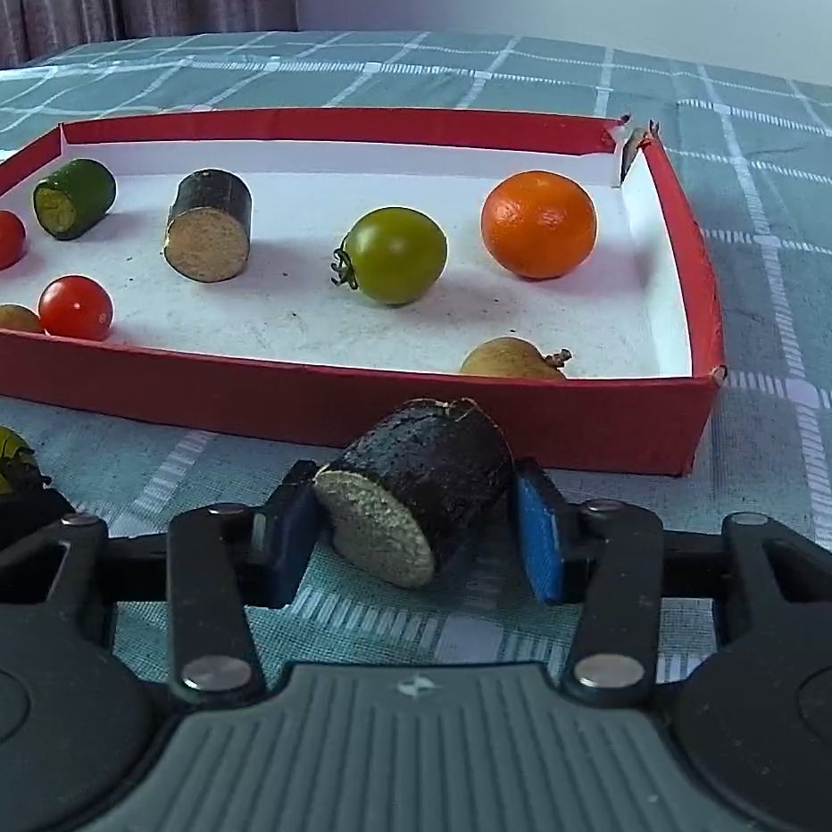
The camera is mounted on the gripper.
Left/right direction to push the red box at pixel (642,425) to the dark cut cylinder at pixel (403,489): left.
If the red box at pixel (642,425) were picked up and set down at the green tomato at pixel (388,256), it would have traveled across the image to the left.
Vertical direction of the red box at pixel (642,425) from the green tomato at pixel (388,256) in the frame: down
toward the green tomato at pixel (388,256), the camera-relative depth direction for the dark cut cylinder: farther
The green tomato at pixel (388,256) is the target; the vertical direction the dark cut cylinder needs to travel in the image is up.
